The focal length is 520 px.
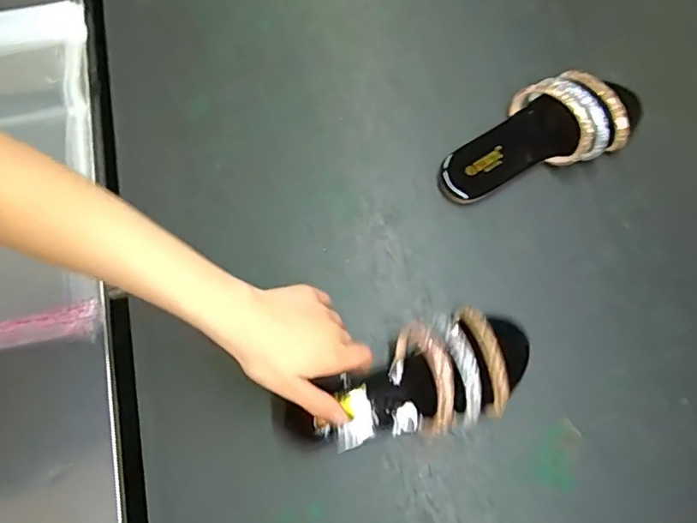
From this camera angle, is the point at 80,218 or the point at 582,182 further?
the point at 582,182

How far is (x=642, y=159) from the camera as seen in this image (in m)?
0.598

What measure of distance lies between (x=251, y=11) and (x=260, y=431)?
0.487 meters

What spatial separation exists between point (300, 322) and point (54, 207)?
186 millimetres

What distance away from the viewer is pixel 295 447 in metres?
0.500

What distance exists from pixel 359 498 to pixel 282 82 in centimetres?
45.7

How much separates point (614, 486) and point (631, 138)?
0.374 m

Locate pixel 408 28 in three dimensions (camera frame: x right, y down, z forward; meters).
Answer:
(0.073, -0.284, 0.641)

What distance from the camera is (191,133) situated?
59.0 cm

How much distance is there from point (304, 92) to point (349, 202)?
143mm

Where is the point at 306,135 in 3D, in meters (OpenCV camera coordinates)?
(-0.048, -0.143, 0.595)

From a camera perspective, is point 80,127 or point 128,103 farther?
point 128,103

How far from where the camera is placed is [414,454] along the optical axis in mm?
514

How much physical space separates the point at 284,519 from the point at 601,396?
0.336 m

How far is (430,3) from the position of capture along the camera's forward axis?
650mm

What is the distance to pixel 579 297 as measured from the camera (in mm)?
562

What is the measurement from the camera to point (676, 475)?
51.7 cm

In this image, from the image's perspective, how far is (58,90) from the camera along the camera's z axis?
0.552 m

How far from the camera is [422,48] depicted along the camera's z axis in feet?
2.078

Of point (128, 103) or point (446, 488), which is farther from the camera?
point (128, 103)

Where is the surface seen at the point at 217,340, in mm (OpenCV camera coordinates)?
(-95, 57, 380)

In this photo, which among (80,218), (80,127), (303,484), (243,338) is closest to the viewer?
(80,218)

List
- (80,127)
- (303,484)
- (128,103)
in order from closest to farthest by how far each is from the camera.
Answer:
(303,484)
(80,127)
(128,103)
